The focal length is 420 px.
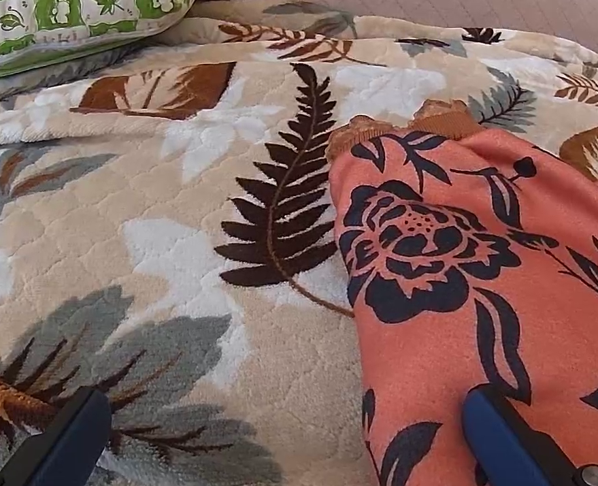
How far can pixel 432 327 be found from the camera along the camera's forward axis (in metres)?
0.118

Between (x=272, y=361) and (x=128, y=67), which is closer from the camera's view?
(x=272, y=361)

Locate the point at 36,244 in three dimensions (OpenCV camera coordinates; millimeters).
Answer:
(-141, -1, 193)

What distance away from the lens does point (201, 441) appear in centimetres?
13.2

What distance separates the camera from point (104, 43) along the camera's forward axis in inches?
13.29

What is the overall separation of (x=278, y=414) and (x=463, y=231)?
0.313ft

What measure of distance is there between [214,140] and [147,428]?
0.188 metres

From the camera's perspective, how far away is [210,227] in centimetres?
21.0

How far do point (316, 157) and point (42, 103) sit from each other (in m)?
0.235

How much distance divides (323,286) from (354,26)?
0.377 metres

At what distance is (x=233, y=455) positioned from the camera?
12.7 cm

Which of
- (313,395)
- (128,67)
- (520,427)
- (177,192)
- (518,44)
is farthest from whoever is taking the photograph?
(518,44)

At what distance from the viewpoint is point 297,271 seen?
192 millimetres

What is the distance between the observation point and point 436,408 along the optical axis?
0.101 meters

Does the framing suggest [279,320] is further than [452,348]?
Yes

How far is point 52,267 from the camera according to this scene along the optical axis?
0.183 metres

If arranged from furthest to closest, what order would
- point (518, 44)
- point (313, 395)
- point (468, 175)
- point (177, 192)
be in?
1. point (518, 44)
2. point (177, 192)
3. point (468, 175)
4. point (313, 395)

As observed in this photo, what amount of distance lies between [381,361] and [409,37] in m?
0.447

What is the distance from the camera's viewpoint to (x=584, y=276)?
0.127m

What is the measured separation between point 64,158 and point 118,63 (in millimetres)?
168

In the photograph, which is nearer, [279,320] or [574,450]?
[574,450]

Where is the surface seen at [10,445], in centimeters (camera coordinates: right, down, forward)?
(-11.0, 7.6, 11.7)

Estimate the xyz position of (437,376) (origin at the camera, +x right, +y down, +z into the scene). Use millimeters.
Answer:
(39, 36, 107)
